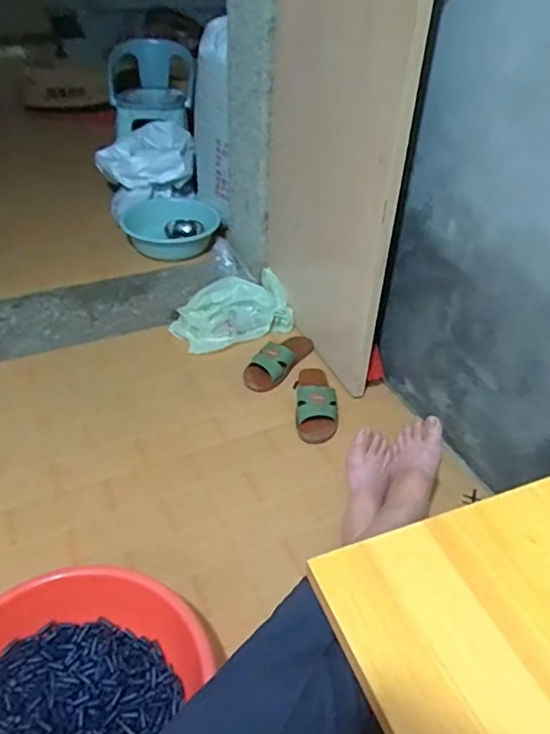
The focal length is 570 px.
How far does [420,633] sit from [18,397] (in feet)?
3.559

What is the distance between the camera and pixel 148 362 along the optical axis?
52.83 inches

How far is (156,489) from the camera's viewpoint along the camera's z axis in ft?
3.498

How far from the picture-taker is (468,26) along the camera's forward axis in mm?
876

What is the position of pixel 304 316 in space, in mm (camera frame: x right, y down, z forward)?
(76, -128, 1470)

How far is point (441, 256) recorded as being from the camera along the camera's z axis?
1058 millimetres

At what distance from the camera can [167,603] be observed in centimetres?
83.6

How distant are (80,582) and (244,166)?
3.672 ft

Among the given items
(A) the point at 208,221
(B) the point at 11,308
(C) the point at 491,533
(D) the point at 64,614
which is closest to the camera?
(C) the point at 491,533

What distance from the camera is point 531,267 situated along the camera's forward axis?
890 mm

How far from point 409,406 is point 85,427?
710 millimetres

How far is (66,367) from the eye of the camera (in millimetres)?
1312

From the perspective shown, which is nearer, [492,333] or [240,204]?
[492,333]

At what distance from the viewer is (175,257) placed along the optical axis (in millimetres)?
1696

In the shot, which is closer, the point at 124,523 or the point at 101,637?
the point at 101,637

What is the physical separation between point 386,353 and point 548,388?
0.441 m

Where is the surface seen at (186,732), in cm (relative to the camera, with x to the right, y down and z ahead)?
(-6.4, 26.2, 41.3)

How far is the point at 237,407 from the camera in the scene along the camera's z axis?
4.117 ft

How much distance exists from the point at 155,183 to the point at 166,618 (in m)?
1.342

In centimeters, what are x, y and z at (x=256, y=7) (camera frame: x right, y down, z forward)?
(-3.9, -77.0, 123.3)

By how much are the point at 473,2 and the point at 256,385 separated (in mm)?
795

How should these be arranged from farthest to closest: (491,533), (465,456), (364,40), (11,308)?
(11,308) > (465,456) > (364,40) > (491,533)

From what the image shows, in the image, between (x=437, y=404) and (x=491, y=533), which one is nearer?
(x=491, y=533)
